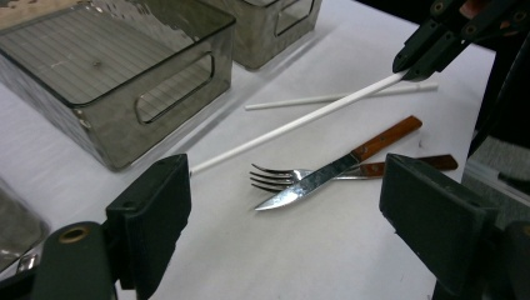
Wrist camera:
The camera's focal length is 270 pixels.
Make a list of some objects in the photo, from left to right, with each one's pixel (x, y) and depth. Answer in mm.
1. gray transparent plastic bin: [23, 233]; 165 mm
2. gray transparent plastic bin: [118, 78]; 283 mm
3. gray transparent plastic bin: [264, 29]; 282 mm
4. fork with wooden handle: [268, 180]; 231 mm
5. knife with wooden handle: [364, 151]; 251 mm

